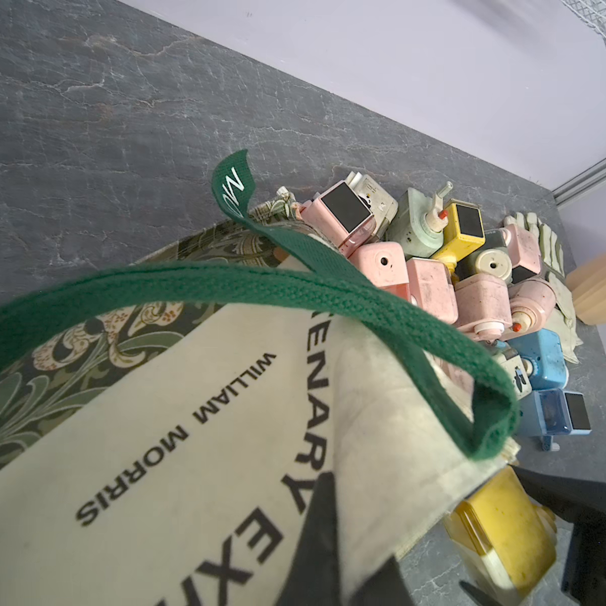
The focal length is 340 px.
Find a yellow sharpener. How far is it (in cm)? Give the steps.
Pixel: (463, 236)
Endpoints: (452, 271), (470, 205)
Span in the image = sqrt((470 - 452)^2 + (271 - 205)^2) = 68 px
True span: about 8.6 cm
Depth = focal length * true span / span in the image = 340 * 8.6 / 68 = 43.0 cm
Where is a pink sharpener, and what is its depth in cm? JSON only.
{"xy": [430, 283], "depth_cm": 39.0}
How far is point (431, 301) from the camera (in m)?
0.38
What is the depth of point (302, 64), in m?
0.49
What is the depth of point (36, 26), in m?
0.34
